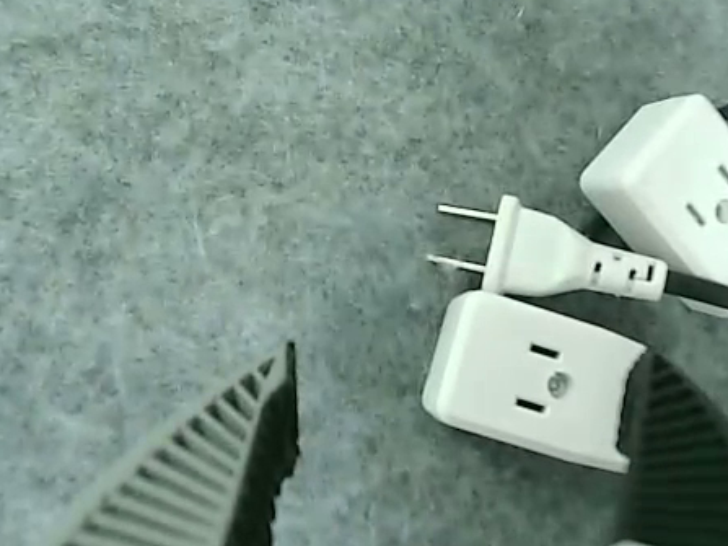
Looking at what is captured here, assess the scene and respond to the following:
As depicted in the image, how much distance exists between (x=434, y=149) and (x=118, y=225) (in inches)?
3.11

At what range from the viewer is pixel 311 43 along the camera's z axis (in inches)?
7.30

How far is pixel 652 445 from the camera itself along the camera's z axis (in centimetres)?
9.2

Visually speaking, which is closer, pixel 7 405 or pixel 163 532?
pixel 163 532

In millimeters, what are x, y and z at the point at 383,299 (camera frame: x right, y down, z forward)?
(5, 6, 178)

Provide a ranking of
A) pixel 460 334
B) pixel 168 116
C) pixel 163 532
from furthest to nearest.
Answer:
pixel 168 116 > pixel 460 334 > pixel 163 532

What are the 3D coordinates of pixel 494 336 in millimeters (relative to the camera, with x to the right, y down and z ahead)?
(28, 14, 159)

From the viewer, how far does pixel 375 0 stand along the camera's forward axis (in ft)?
0.619

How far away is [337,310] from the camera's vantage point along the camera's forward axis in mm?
176

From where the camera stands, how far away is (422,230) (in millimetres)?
181

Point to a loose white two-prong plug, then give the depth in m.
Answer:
[536,251], 0.165 m

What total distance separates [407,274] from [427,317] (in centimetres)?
1.1

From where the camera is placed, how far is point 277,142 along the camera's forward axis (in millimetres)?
181

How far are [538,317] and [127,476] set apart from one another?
0.097 metres

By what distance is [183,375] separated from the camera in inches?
6.74

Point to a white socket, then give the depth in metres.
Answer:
(530, 382), 0.159 metres

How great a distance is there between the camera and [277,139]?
7.12 inches

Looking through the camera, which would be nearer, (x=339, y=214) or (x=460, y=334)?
(x=460, y=334)

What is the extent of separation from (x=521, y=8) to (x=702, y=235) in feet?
0.250
